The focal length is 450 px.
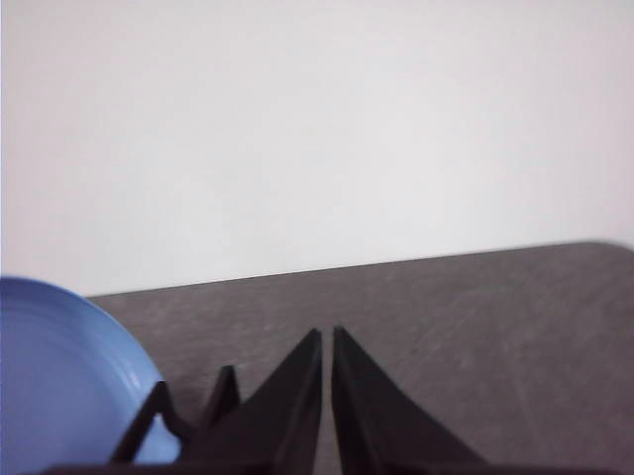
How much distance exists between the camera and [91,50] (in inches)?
25.44

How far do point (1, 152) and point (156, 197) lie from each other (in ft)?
0.809

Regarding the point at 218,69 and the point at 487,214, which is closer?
the point at 218,69

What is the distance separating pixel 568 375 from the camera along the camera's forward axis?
0.408m

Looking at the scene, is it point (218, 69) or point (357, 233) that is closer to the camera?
point (218, 69)

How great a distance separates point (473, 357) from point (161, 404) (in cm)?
29.6

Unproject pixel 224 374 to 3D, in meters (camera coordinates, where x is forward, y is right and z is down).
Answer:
(0.341, -0.077, 0.106)

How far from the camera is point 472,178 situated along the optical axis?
27.56 inches

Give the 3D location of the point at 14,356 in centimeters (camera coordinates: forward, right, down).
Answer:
(31.3, -21.7, 8.5)

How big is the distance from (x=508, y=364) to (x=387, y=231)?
33.4 cm

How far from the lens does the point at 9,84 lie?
667 millimetres

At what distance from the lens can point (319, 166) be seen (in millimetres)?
698

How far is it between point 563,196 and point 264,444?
2.451 ft

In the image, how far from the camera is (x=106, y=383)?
14.15 inches

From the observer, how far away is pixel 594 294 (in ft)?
1.814

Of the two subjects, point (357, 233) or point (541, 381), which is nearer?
point (541, 381)

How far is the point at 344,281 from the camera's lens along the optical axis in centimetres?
70.1
